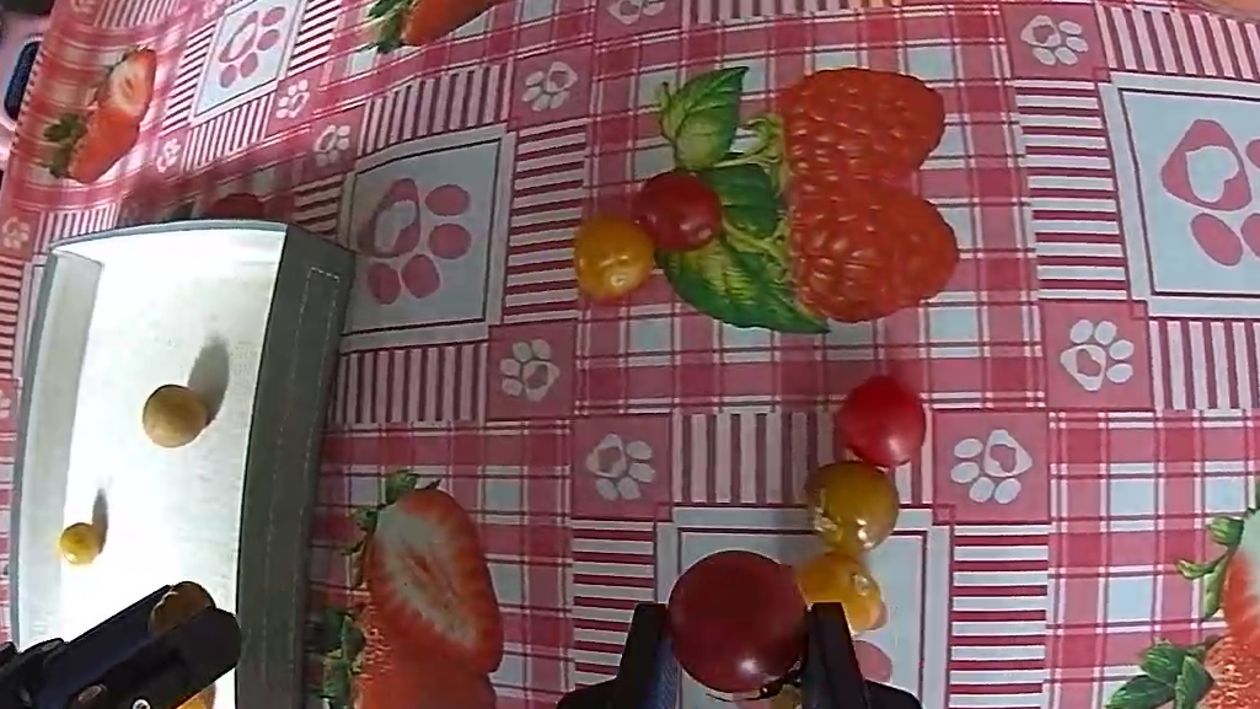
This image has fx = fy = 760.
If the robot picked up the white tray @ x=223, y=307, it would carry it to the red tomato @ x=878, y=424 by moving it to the right in the frame.
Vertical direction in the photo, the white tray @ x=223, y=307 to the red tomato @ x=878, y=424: down.
